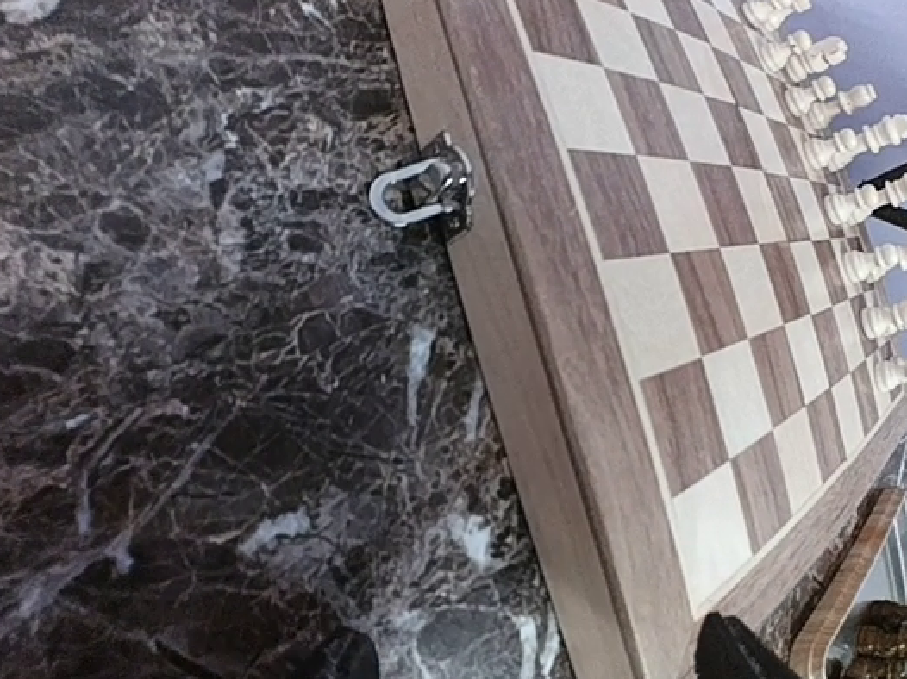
[request] how far do my fingers have to go to hit the board @ (699, 428), each way
[reply] Approximately 4.4 cm right, 0.3 cm up and 6.8 cm forward.
[request] What's the hand-relative offset to the metal clasp?
[reply] 2.6 cm left, 6.3 cm up and 7.9 cm forward.
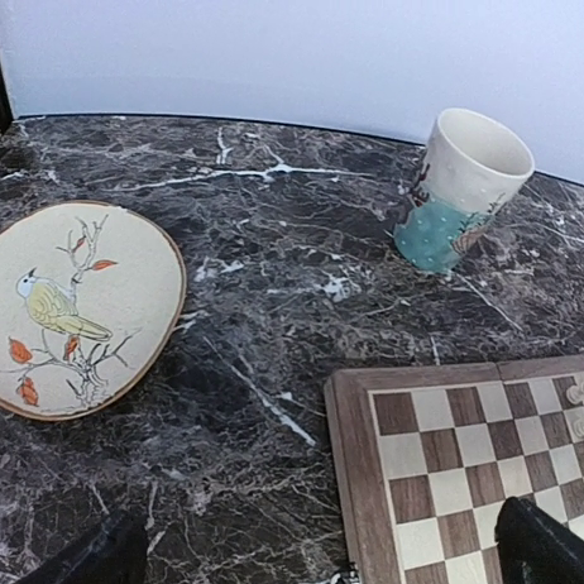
[request] how far do my fingers have to go to hit the mug, each way
[reply] Approximately 11.7 cm right, 2.6 cm up and 27.4 cm forward.
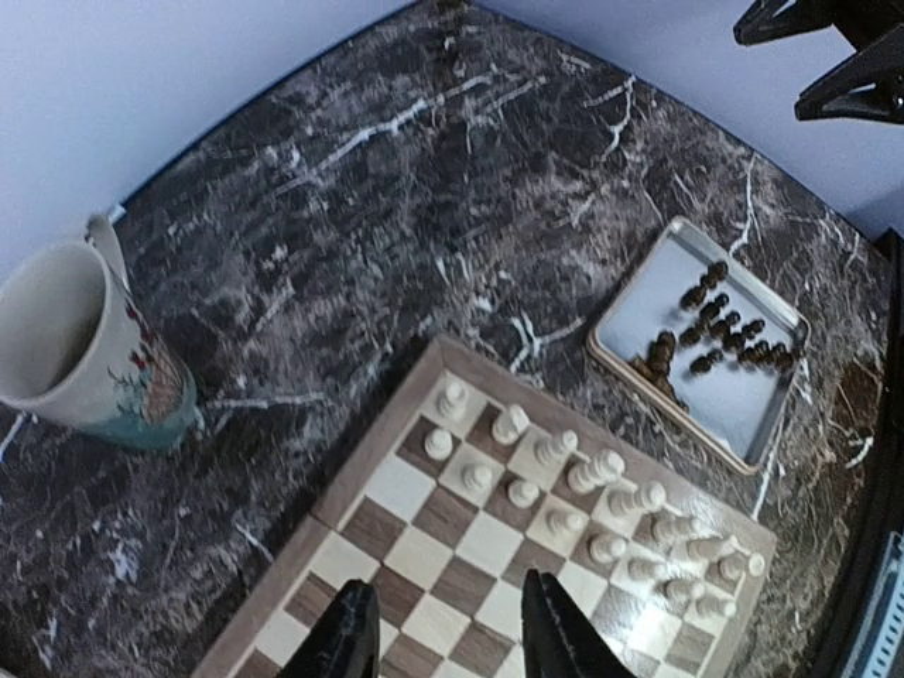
[request] how far do my fingers have to go to hit the mug, each way
[reply] Approximately 16.3 cm left, 0.3 cm up and 9.6 cm forward.
